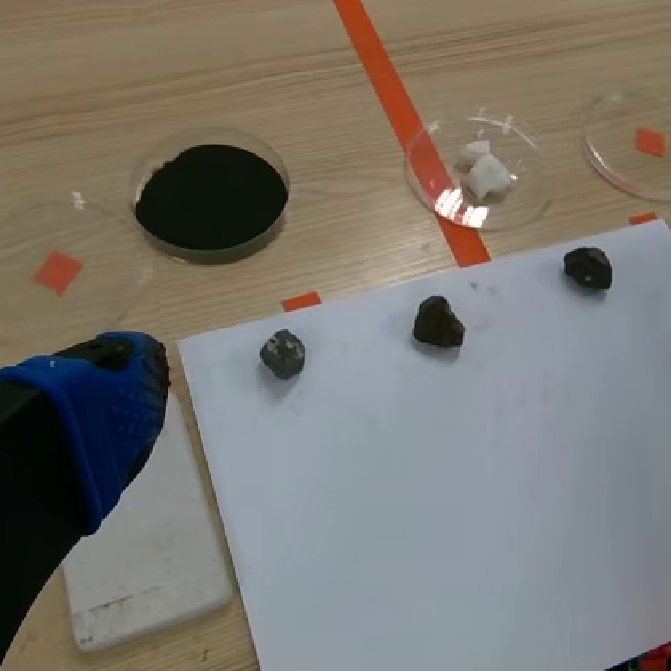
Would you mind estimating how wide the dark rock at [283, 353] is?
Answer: Probably around 22 mm.
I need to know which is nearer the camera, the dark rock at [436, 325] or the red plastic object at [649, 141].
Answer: Going with the dark rock.
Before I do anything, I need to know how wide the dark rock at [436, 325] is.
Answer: Close to 23 mm.
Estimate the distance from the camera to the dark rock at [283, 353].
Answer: Estimated at 297 mm.
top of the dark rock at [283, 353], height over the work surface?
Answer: It reaches 22 mm.
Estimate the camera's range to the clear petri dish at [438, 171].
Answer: 385 mm or so.
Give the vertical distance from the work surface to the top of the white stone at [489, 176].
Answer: Its top is 16 mm up.
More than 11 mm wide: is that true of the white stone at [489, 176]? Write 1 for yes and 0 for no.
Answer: 1
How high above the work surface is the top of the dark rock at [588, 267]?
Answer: Its top is 22 mm up.
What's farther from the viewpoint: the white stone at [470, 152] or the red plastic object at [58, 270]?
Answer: Probably the white stone.
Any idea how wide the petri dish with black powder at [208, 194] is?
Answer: About 88 mm, judging by the image.
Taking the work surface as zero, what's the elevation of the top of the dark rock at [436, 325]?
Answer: Its top is 22 mm up.
